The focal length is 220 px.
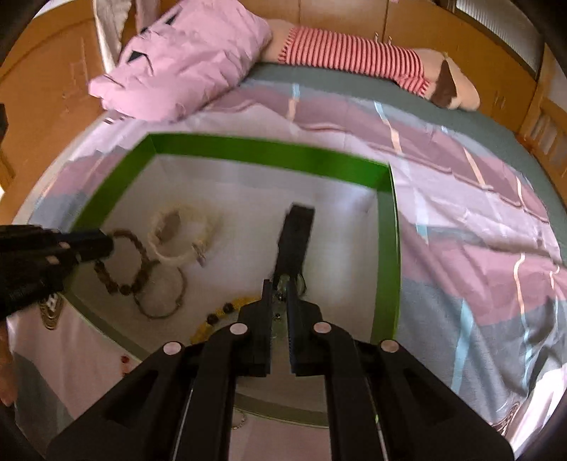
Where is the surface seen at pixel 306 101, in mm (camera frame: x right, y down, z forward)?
(52, -267, 395)

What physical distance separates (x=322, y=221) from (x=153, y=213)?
0.195 meters

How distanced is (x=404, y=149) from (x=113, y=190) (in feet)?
1.415

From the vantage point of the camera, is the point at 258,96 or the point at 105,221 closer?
the point at 105,221

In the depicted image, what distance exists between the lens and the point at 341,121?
35.6 centimetres

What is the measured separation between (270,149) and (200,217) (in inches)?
3.77

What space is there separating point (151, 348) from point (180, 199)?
0.554ft

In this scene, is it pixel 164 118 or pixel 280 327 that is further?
pixel 164 118

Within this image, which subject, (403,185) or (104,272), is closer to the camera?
(104,272)

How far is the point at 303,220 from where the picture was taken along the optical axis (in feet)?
0.492

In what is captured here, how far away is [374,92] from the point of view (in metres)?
0.488

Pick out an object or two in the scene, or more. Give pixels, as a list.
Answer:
- thin silver chain [281, 284]
- thin wire bangle [163, 294]

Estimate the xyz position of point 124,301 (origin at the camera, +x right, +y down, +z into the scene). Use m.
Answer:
(-0.156, 0.070, 0.168)

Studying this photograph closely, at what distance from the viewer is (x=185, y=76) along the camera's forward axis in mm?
356

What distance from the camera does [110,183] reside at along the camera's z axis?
17.6 centimetres

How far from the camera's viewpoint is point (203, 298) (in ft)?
0.583

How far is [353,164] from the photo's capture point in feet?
0.614

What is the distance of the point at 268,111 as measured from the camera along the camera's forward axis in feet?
1.086
